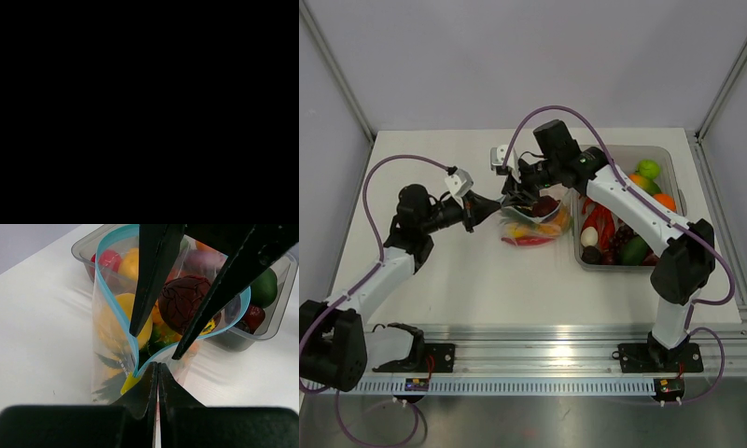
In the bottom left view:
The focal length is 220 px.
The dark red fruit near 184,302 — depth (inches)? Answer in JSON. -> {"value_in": 8.8}
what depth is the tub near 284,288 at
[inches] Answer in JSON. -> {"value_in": 16.4}
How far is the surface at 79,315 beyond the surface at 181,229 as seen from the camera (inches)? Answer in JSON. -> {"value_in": 13.5}
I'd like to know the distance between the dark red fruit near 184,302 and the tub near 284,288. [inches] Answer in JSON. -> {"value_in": 11.9}
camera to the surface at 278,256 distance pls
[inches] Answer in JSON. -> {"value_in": 3.4}
